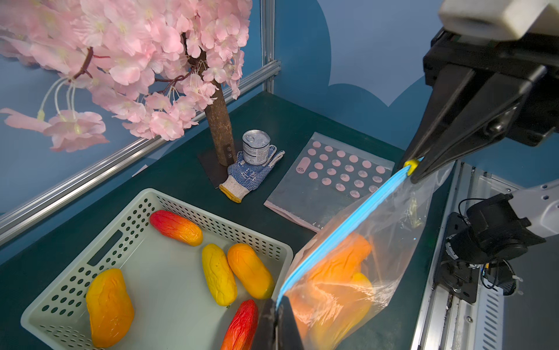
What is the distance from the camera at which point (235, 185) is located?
50.1cm

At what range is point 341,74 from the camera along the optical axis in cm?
62.8

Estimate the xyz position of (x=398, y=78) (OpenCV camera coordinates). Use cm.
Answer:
(34.5, -29.6, 55.3)

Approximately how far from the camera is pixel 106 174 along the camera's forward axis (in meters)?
0.453

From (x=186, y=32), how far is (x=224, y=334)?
17.35 inches

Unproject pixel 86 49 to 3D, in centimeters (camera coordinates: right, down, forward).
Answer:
(-16.2, -11.3, 16.7)

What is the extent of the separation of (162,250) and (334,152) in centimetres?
51.1

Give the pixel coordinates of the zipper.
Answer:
(348,223)

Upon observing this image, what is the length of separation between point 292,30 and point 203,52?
47.2 centimetres

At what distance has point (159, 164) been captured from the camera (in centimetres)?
54.7

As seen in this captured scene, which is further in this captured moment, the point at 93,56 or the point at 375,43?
the point at 375,43

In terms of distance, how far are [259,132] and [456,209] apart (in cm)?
53.5

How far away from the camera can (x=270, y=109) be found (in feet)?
2.341

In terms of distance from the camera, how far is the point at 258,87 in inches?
29.60

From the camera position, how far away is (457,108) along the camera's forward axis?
165 millimetres

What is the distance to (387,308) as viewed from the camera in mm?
370

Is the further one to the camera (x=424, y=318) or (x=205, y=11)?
(x=424, y=318)

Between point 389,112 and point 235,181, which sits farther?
point 389,112
